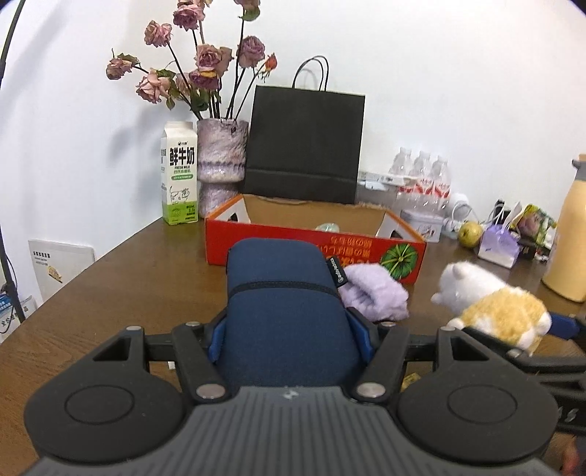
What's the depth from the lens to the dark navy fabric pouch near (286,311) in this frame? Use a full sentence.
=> The depth of the dark navy fabric pouch near (286,311) is 11.9cm.
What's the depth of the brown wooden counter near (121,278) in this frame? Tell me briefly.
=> The depth of the brown wooden counter near (121,278) is 32.7cm.
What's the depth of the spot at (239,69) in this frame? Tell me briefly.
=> The depth of the spot at (239,69) is 48.1cm.
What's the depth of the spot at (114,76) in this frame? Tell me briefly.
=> The depth of the spot at (114,76) is 44.3cm.
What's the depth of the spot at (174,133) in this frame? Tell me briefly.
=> The depth of the spot at (174,133) is 52.1cm.
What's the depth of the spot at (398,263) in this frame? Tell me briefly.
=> The depth of the spot at (398,263) is 37.7cm.
